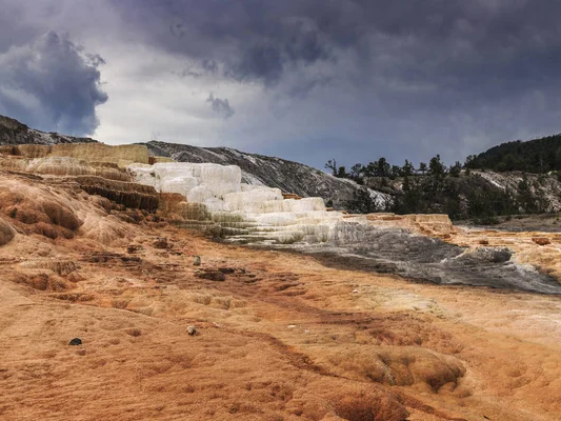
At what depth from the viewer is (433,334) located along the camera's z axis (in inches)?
288

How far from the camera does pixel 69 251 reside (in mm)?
11093

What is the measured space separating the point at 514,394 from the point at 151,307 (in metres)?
5.28

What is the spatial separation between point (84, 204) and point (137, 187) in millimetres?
5335

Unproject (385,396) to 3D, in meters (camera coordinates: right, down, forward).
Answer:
(1.03, 1.82, 4.30)

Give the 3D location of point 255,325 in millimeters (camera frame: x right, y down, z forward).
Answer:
(-393, 1789, 6780)

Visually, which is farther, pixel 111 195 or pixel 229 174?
pixel 229 174

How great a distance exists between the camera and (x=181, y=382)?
4.09 m

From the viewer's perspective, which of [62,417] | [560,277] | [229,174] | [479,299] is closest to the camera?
[62,417]

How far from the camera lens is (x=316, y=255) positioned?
16394 millimetres

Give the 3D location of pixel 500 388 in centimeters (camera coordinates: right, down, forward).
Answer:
(274, 223, 549)

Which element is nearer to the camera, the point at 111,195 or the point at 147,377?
the point at 147,377

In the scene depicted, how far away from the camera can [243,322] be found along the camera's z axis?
6.95 m

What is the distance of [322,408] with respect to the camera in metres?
3.86

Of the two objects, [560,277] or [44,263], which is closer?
[44,263]

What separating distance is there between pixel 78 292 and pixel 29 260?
178cm

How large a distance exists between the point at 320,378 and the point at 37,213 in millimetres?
10499

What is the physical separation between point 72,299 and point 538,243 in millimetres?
16813

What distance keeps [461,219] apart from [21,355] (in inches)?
2171

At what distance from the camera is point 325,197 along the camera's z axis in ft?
188

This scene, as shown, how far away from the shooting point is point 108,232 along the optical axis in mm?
13967

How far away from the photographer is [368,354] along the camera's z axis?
5.41 m

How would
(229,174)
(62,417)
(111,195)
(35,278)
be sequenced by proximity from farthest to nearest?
(229,174) → (111,195) → (35,278) → (62,417)
